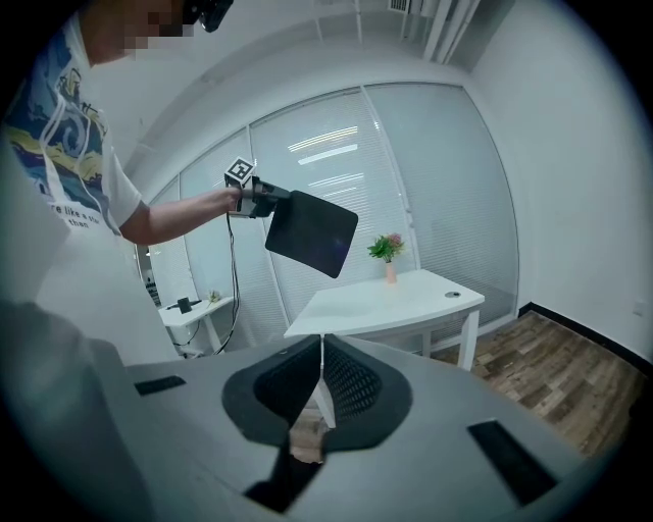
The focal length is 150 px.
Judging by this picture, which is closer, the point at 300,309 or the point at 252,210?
the point at 252,210

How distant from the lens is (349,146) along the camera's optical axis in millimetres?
1050

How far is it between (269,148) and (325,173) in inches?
23.71

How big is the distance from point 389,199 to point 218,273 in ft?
5.561

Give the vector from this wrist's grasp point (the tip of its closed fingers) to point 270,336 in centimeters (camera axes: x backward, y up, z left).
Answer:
(-126.3, -70.4, 53.8)

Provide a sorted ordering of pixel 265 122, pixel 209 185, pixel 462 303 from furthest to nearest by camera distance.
pixel 209 185
pixel 265 122
pixel 462 303

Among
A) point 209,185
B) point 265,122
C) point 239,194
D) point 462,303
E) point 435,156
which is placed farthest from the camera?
point 209,185

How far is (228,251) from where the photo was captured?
1.331 metres

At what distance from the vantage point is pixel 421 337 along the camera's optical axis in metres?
1.094

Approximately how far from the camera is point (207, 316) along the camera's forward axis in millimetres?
1097

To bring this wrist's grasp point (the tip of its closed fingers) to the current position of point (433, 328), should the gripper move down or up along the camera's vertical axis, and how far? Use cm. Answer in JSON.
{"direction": "down", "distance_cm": 22.4}

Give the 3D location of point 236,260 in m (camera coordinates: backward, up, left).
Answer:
(-1.326, -0.009, 0.847)

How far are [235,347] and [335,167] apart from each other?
6.879 ft

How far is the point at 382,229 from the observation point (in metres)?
1.082

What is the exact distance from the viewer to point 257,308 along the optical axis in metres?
1.349

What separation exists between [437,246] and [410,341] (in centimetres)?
82.9

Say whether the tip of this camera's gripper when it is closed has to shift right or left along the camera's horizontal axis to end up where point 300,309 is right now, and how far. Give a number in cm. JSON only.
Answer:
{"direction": "left", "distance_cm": 21.6}

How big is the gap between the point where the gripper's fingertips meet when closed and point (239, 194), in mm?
427

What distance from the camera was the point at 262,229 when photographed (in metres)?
1.242

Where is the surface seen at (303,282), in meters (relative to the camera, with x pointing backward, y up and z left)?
(-1.233, -0.190, 0.188)

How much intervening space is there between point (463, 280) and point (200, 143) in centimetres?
308.4

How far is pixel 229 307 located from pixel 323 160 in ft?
5.412

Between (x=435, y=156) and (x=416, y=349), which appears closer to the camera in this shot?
(x=435, y=156)

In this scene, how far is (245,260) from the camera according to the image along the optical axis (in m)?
1.307

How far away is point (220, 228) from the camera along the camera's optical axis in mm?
1320

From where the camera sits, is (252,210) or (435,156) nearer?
(252,210)

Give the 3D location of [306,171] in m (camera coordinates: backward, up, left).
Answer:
(-1.130, 0.701, 0.161)
